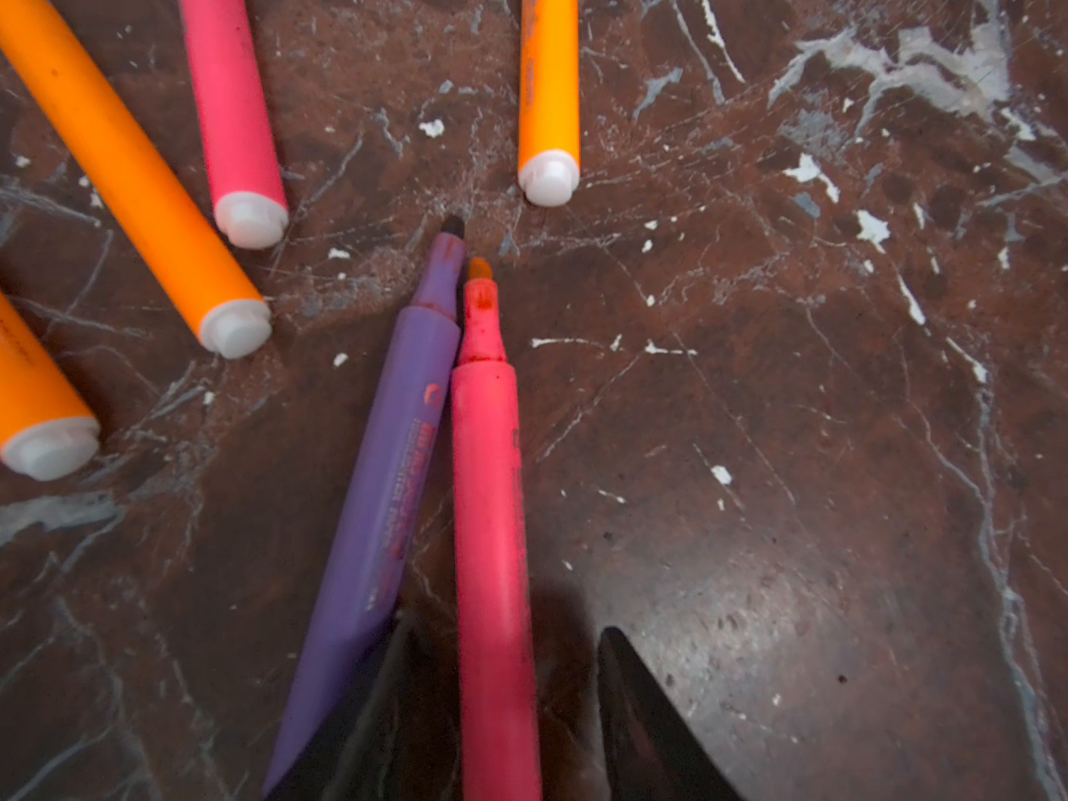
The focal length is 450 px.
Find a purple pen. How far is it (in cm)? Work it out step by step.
Position in the image: (379, 484)
Edges: (345, 500), (416, 520)
Span in the image = √((416 - 345)² + (520 - 500)²) = 74 px
Actual span ≈ 1.5 cm
Depth = focal length × actual span / span in the image = 450 × 1.5 / 74 = 9.1 cm
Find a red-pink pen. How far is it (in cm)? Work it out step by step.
Position in the image: (490, 500)
Edges: (454, 532), (524, 529)
Span in the image = √((524 - 454)² + (532 - 529)²) = 70 px
Actual span ≈ 1.4 cm
Depth = focal length × actual span / span in the image = 450 × 1.4 / 70 = 9.0 cm
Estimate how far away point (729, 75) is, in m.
0.13
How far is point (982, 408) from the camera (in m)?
0.12
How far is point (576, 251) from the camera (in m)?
0.12
